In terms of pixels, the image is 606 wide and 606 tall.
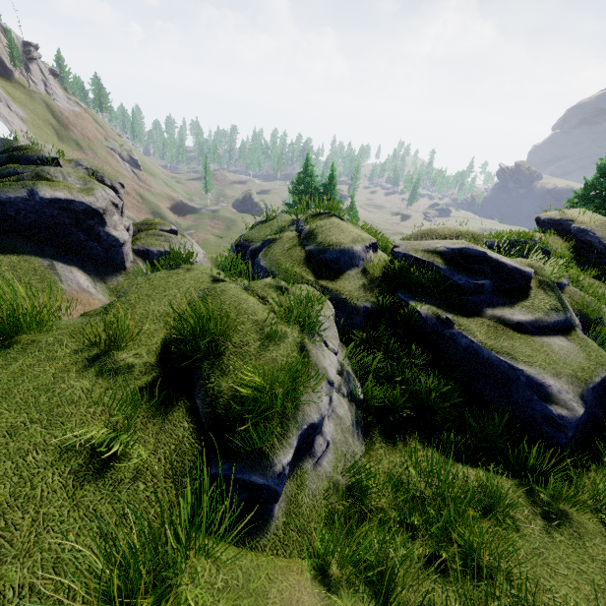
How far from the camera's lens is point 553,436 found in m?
5.71

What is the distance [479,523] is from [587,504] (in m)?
2.10

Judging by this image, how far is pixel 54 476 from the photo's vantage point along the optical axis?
9.33ft

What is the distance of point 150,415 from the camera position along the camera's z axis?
12.3 ft

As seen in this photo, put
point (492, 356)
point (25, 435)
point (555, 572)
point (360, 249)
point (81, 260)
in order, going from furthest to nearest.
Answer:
point (81, 260)
point (360, 249)
point (492, 356)
point (555, 572)
point (25, 435)

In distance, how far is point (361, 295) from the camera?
8.54 m

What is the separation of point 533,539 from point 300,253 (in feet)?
24.3

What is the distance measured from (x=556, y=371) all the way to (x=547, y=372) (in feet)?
0.70

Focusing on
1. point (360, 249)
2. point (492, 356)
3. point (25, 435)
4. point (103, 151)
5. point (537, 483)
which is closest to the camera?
point (25, 435)

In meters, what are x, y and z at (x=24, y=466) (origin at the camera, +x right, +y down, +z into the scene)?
(-2.48, 1.46, 2.79)

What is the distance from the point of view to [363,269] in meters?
9.46

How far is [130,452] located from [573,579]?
542 cm

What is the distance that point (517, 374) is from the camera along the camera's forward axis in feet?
20.0

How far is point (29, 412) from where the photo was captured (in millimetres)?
3206

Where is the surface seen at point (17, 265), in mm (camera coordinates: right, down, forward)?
(-11954, -1593, 13010)

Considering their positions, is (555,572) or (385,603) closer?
(385,603)

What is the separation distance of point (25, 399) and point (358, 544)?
4236mm

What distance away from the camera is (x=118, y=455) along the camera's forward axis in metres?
3.25

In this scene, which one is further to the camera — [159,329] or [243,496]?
[159,329]

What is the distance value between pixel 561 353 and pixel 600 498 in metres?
2.60

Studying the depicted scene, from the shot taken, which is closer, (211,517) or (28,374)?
(211,517)

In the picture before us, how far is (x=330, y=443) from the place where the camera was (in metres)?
5.09

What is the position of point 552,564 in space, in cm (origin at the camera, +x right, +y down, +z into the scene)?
(314, 329, 404)
